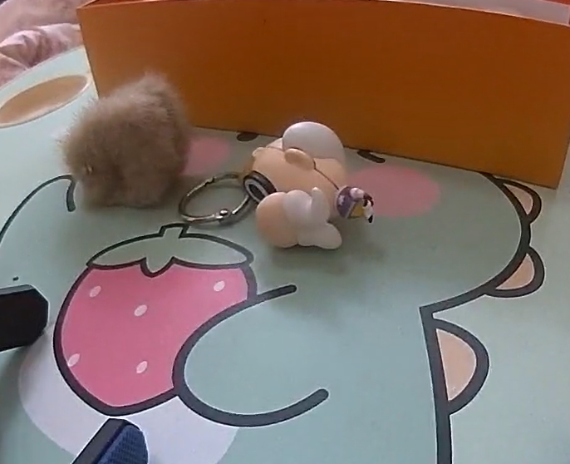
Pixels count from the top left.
(1) Straight-line distance, the spot at (x=258, y=348) to the spot at (x=373, y=172) (millimeters)? A rough figure will do.
Solution: approx 90mm
(2) Is the camera more than 400mm away from the spot at (x=427, y=115)?
Solution: No
(3) What's the camera depth reading for the spot at (x=38, y=367) (millimeters)? A rough figure will do.
Solution: 141mm from the camera.
(4) the spot at (x=373, y=172) vs the spot at (x=258, y=348), which is further away
Solution: The spot at (x=373, y=172), it's more distant.
(5) Compare the spot at (x=384, y=290) with the spot at (x=179, y=27): which one is closer to the camera?
Solution: The spot at (x=384, y=290), I think.
(6) Please report the distance between the lens and the spot at (x=444, y=150). (in millimeters) A rough figure will do.
Solution: Maybe 191mm.
(7) distance from the spot at (x=384, y=290) to the spot at (x=179, y=27) (millimeters)? A rough figure will do.
Solution: Estimated: 144mm.
